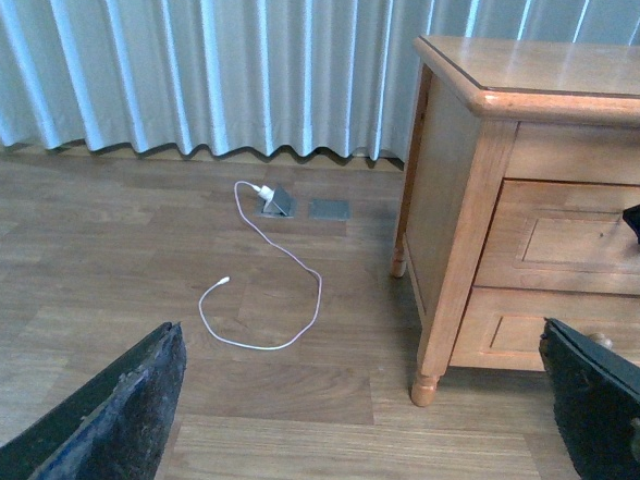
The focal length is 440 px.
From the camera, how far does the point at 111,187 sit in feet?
4.504

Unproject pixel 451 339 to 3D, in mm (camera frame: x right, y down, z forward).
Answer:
(185, 140, 610)

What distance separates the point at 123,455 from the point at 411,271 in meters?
0.790

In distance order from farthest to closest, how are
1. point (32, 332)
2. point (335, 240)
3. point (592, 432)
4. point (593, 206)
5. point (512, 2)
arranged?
point (512, 2)
point (335, 240)
point (32, 332)
point (593, 206)
point (592, 432)

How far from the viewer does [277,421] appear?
0.683 metres

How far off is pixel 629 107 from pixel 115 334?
0.867m

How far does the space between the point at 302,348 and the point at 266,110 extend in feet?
3.035

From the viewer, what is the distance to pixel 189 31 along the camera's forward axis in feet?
4.414

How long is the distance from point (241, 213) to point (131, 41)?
663 millimetres

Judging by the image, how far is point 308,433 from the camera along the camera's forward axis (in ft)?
2.183

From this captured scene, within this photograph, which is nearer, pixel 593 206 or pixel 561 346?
pixel 561 346

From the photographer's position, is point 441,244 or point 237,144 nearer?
point 441,244

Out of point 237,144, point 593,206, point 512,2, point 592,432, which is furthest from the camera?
point 237,144

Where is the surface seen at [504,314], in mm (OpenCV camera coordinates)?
(247, 99, 580)

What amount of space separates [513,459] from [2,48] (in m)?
1.766

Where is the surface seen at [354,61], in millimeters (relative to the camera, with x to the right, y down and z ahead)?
(110, -572, 1408)

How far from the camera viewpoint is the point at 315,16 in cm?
134.8

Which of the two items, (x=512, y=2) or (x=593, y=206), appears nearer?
(x=593, y=206)

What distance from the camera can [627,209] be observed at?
492 mm

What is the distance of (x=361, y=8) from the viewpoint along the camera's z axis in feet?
4.364

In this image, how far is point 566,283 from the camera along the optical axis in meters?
0.549

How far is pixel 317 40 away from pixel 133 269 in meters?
0.903

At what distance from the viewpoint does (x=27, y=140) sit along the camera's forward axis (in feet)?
5.152
